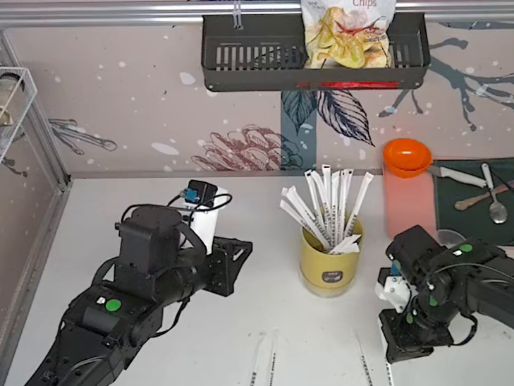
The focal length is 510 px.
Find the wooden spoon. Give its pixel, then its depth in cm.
(460, 206), 115.9 cm
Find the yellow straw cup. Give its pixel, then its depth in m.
(326, 274), 0.940 m
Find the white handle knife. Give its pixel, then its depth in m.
(444, 171), 1.218 m
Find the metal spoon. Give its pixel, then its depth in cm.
(498, 213), 114.6 cm
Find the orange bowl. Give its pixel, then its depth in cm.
(402, 157), 120.4 cm
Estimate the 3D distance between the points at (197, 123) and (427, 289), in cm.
71.7
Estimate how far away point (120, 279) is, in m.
0.577
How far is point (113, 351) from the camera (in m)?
0.505
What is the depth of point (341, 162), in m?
1.263
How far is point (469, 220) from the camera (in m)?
1.138
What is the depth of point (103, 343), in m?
0.507
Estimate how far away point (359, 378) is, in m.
0.909
